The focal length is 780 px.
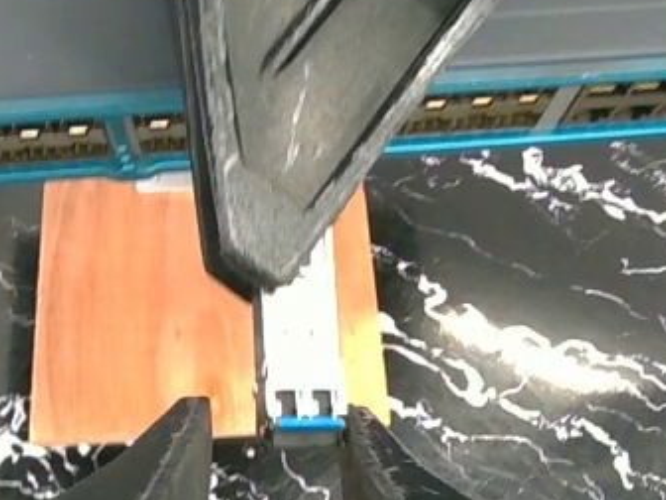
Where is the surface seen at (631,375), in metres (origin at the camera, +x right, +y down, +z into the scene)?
(0.196, 0.083, 0.513)

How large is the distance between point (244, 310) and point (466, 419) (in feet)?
0.519

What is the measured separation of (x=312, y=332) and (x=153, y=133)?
126mm

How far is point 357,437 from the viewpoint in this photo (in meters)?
0.119

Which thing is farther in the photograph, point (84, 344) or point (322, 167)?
point (84, 344)

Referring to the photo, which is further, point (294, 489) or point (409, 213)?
point (409, 213)

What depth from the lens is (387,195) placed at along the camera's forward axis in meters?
0.561

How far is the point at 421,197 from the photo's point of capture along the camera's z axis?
0.563m

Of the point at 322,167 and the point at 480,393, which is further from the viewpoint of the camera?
the point at 480,393

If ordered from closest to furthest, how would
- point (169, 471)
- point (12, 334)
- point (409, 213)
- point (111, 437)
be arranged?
point (169, 471)
point (111, 437)
point (12, 334)
point (409, 213)

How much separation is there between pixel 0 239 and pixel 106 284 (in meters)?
0.089

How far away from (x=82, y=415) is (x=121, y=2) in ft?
0.997

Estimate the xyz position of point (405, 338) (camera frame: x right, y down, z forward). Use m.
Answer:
(0.047, 0.059, 0.512)

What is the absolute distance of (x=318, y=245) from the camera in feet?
0.443

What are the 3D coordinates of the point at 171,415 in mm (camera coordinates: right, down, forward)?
(-28, 29, 131)

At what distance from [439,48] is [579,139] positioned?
0.139 metres

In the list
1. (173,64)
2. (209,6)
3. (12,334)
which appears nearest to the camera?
(209,6)

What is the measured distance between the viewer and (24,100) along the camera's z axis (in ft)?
0.692

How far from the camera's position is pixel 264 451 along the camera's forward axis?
1.542 feet

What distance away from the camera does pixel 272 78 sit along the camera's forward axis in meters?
0.136

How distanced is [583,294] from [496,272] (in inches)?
2.39

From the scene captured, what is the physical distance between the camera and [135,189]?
533mm

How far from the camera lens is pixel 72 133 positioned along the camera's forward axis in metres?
0.228
